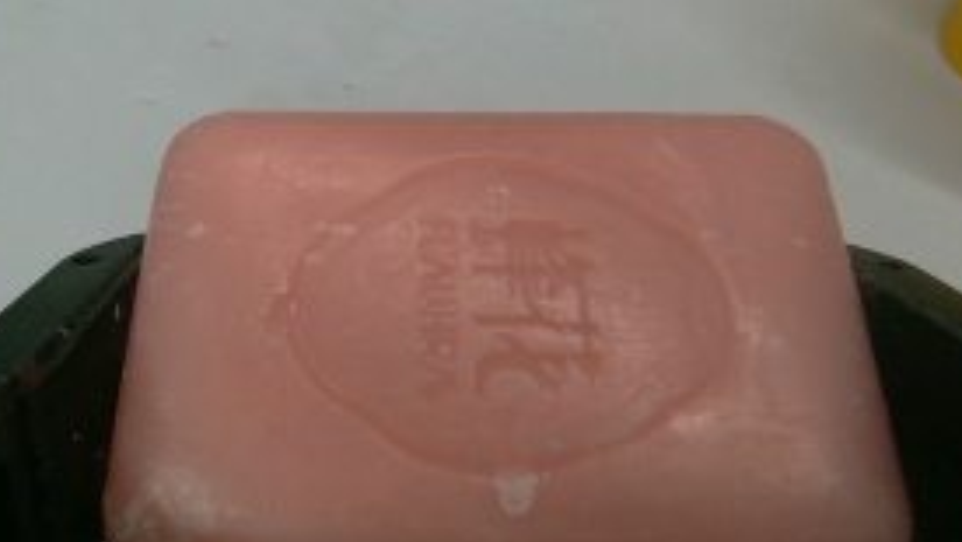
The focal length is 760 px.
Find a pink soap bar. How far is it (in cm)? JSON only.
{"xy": [501, 372], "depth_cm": 7.2}
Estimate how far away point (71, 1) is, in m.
0.200
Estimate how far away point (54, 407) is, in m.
0.068
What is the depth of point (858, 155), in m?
0.159
